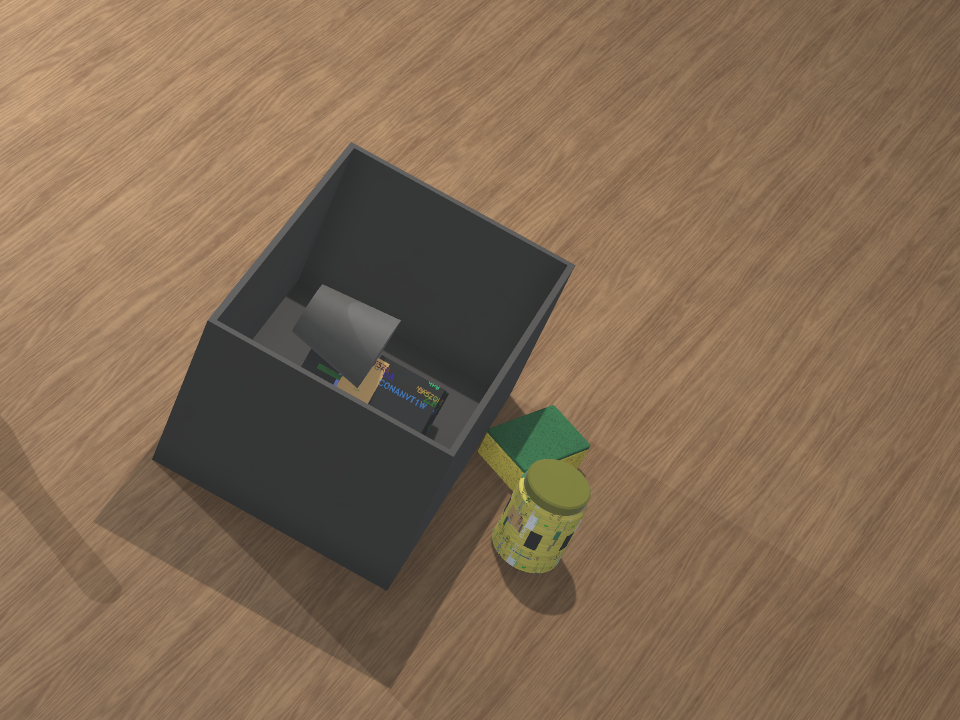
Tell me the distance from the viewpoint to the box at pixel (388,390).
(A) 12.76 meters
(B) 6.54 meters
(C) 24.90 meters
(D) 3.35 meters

(D) 3.35 meters

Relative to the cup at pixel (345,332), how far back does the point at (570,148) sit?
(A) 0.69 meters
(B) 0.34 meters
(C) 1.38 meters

(A) 0.69 meters

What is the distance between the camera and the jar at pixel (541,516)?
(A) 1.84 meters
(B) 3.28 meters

(B) 3.28 meters

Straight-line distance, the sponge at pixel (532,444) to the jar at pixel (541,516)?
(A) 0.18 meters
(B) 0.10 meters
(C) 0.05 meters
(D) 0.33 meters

(A) 0.18 meters

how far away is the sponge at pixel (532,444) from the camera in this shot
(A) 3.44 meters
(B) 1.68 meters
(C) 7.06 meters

(A) 3.44 meters

